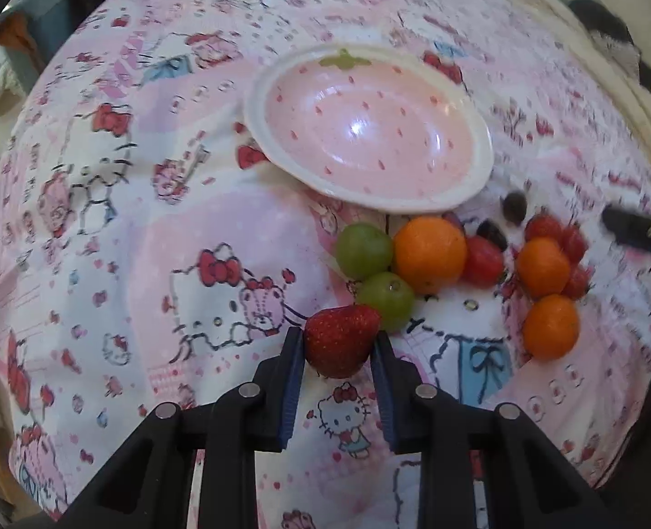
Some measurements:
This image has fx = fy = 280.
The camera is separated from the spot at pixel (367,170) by 7.5in.
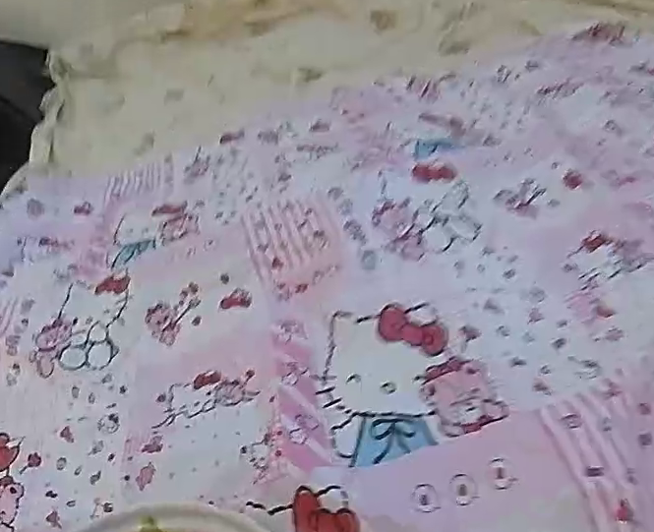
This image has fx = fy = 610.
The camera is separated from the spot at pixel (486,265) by 17.9in.
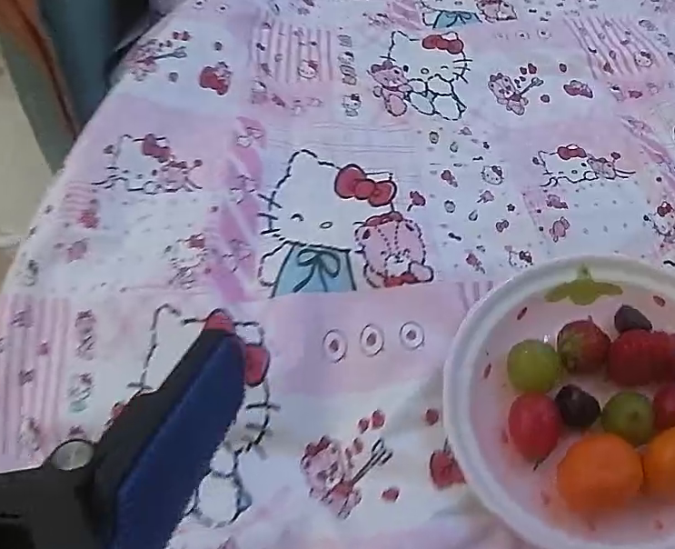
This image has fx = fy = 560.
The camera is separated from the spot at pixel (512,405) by 11.4in.
